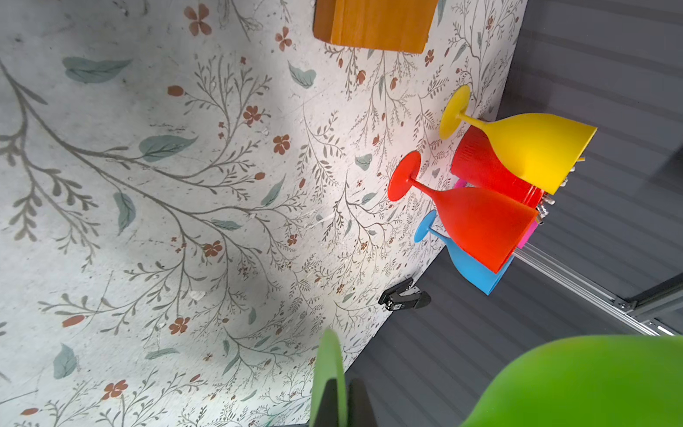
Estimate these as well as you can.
sensor-to-spot at (x=394, y=186) distance = 0.417 metres
spatial distance the spot at (x=100, y=274) to the spot at (x=413, y=303) = 0.603 metres
the spot at (x=413, y=303) distance from viewpoint = 0.670 metres
viewer distance to the spot at (x=281, y=408) = 0.533 metres
range the spot at (x=578, y=342) to the spot at (x=281, y=408) = 0.555 metres
estimated 3D distance, the spot at (x=507, y=338) to the spot at (x=385, y=127) = 0.710 metres
